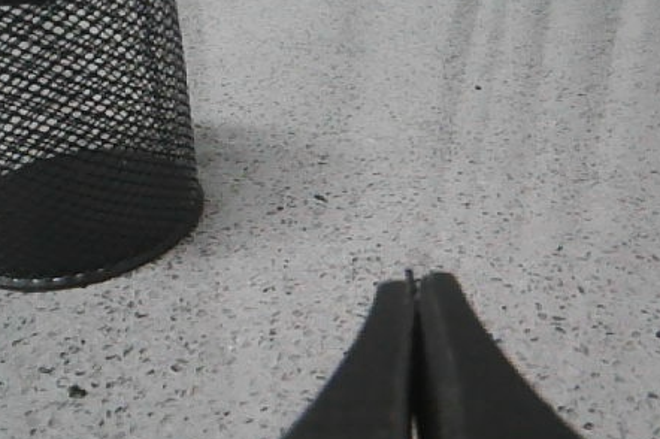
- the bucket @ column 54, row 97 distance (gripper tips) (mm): 138
